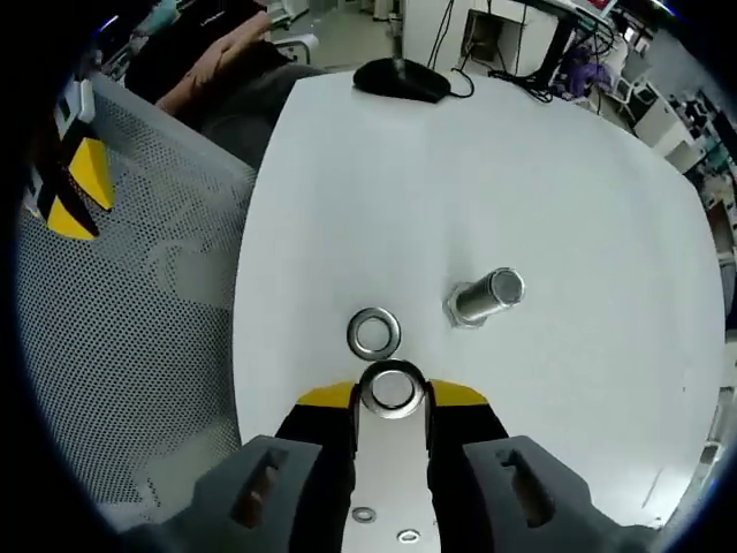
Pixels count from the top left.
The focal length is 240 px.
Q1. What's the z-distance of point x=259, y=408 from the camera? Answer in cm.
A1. It's about 14.8 centimetres away.

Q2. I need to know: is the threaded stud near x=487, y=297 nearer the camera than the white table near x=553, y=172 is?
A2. yes

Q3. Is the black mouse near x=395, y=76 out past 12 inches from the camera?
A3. no

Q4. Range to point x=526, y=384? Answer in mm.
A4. Maybe 149 millimetres.

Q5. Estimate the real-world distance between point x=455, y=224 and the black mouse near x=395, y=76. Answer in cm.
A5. About 19.0 centimetres, straight-line.

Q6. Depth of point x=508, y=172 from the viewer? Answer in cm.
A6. 19.4 centimetres from the camera.

